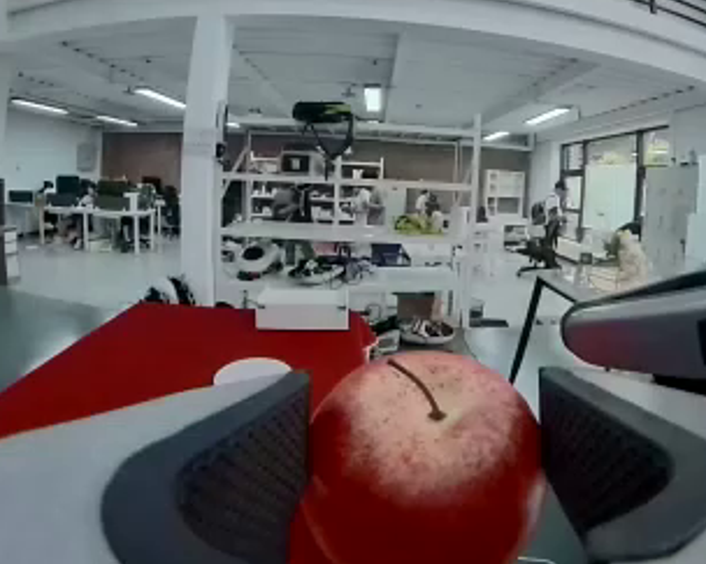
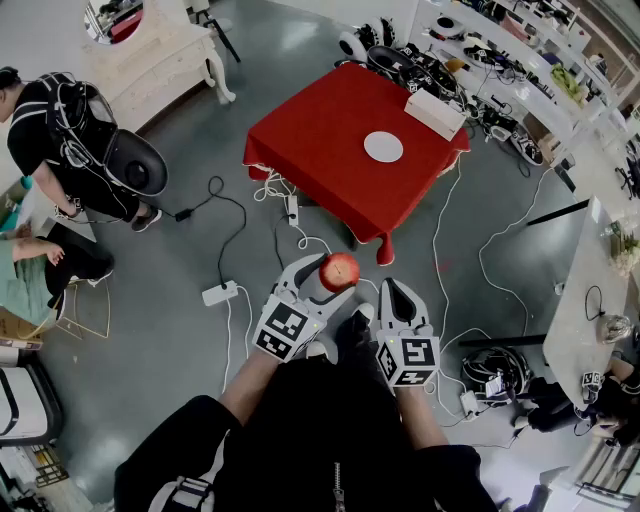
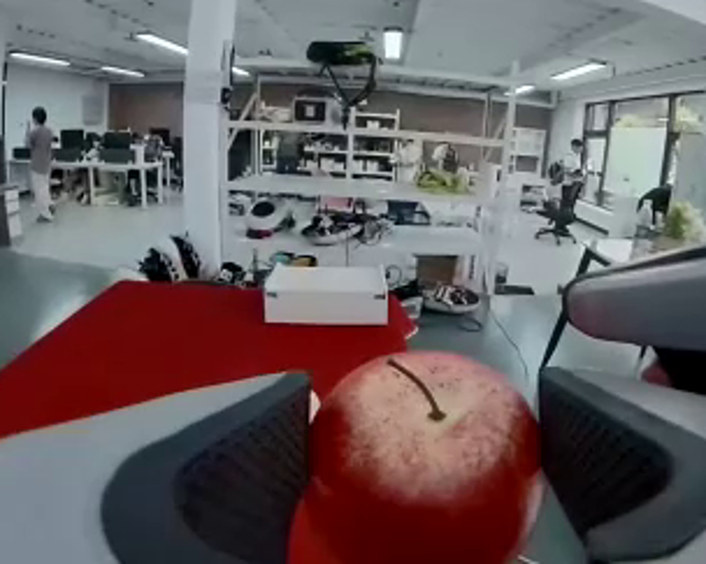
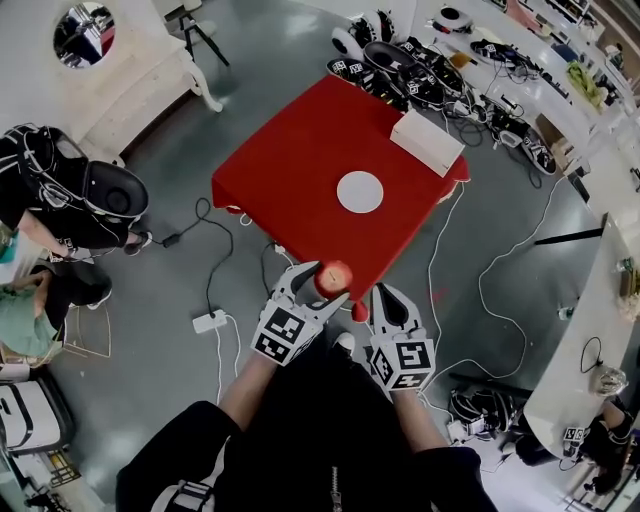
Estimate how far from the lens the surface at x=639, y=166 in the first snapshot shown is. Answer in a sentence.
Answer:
Measured from the camera, the surface at x=639, y=166 in the first snapshot shown is 13.9 feet away.
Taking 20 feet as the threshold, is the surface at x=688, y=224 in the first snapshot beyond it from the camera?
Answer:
no
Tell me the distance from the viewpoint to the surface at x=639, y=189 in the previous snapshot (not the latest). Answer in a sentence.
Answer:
From the look of it, the surface at x=639, y=189 in the previous snapshot (not the latest) is 14.2 feet from the camera.
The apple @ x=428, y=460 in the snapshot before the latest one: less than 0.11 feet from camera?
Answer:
no
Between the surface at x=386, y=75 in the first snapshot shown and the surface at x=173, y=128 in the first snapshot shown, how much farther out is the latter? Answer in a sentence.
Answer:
Along the optical axis, the surface at x=173, y=128 in the first snapshot shown lies beyond the surface at x=386, y=75 in the first snapshot shown by 9.0 feet.
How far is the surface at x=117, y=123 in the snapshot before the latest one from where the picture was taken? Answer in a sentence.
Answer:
Relative to the camera, the surface at x=117, y=123 in the snapshot before the latest one sits at a depth of 20.1 feet.
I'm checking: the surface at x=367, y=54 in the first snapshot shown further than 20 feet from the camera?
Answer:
no
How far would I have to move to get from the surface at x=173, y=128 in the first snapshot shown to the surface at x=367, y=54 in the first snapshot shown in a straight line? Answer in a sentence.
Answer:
The vector from the surface at x=173, y=128 in the first snapshot shown to the surface at x=367, y=54 in the first snapshot shown has a length of 17.3 feet.
